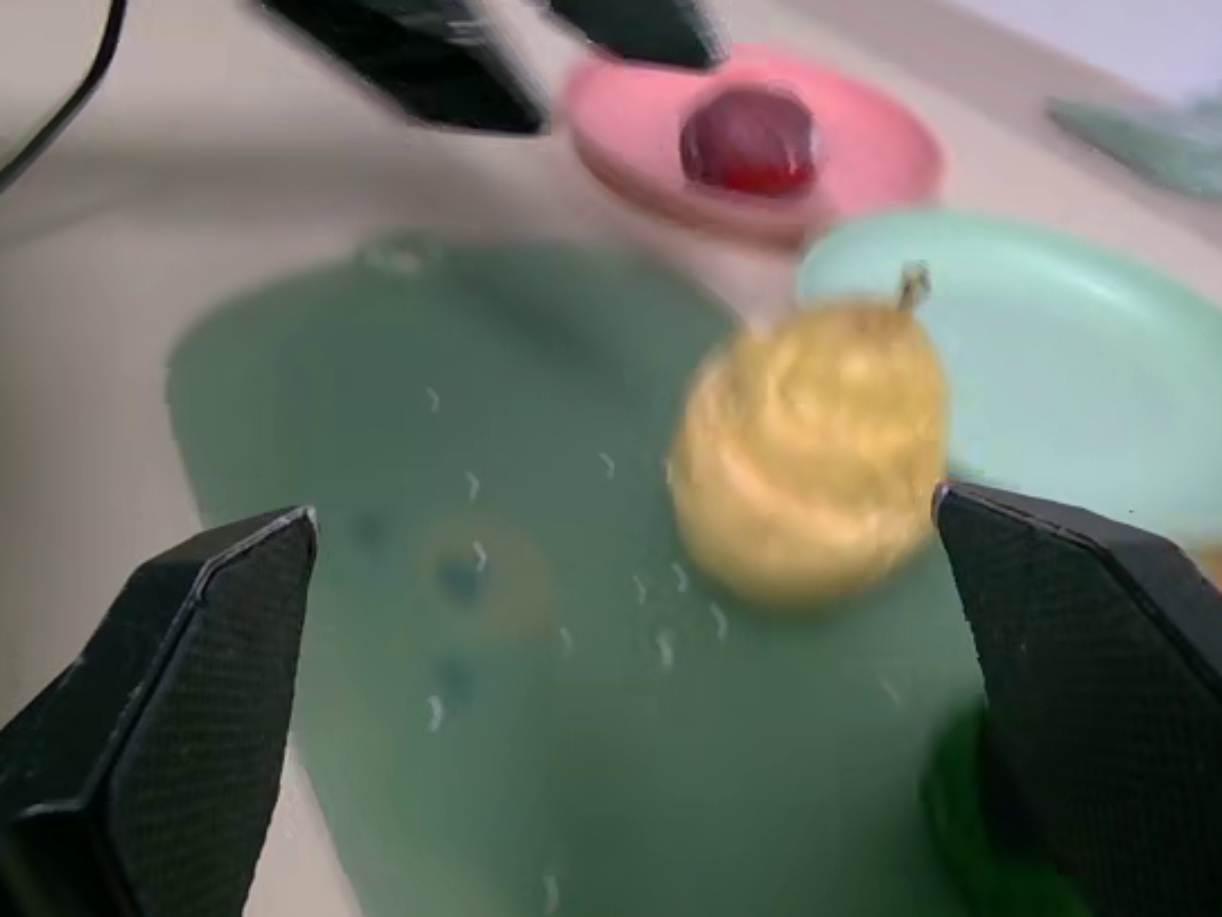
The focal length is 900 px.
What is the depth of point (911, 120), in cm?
46.4
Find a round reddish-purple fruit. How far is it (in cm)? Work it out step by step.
Position in the image: (748, 138)
Opposite edges: (681, 142), (814, 142)
Apparent size = 814 - 681 = 133 px
Physical size ≈ 6.1 cm
Distance from the camera = focal length * physical size / apparent size = 900 * 6.1 / 133 = 41.3 cm
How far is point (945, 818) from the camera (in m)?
0.192
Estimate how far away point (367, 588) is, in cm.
23.6
